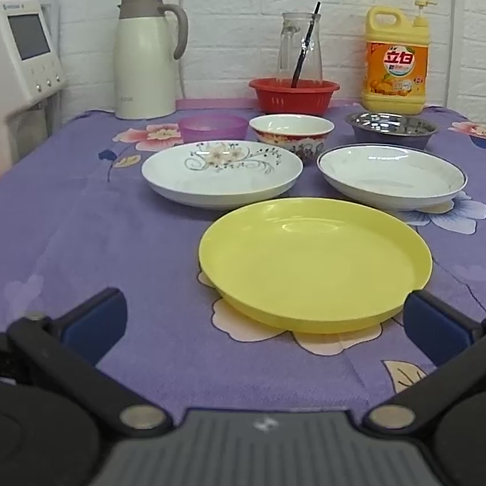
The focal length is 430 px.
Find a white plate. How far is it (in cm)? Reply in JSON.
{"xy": [392, 176], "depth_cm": 51.0}
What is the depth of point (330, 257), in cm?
34.4
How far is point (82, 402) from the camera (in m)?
0.06
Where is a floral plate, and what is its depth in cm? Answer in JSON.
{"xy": [223, 173], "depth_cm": 50.9}
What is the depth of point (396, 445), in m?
0.05
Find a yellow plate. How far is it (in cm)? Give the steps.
Location: (315, 262)
Opposite edges: (200, 266), (433, 266)
Size in the image = 433 − 200 = 233 px
Real size ≈ 17.3 cm
Depth = focal length × real size ÷ size in the image = 430 × 17.3 ÷ 233 = 31.9 cm
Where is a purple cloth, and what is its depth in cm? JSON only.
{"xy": [120, 221], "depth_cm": 39.6}
